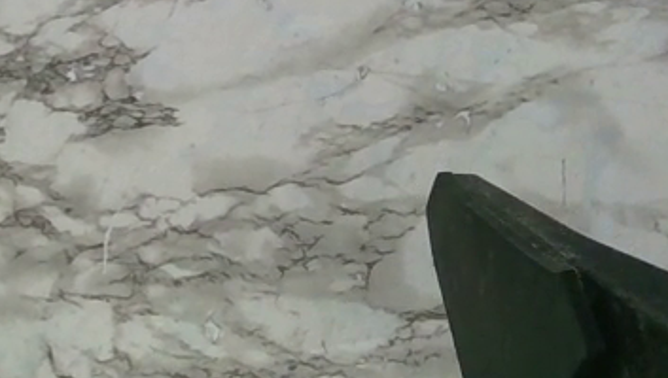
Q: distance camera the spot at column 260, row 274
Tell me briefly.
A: From the lens, the spot at column 260, row 274 is about 38.8 centimetres away.
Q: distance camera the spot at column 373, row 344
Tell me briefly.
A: From the lens, the spot at column 373, row 344 is about 35.9 centimetres away.
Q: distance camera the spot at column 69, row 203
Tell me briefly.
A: From the lens, the spot at column 69, row 203 is about 44.2 centimetres away.
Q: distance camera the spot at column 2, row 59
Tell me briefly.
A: From the lens, the spot at column 2, row 59 is about 50.6 centimetres away.
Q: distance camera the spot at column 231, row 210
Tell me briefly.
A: From the lens, the spot at column 231, row 210 is about 40.6 centimetres away.
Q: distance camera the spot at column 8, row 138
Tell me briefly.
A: From the lens, the spot at column 8, row 138 is about 47.6 centimetres away.
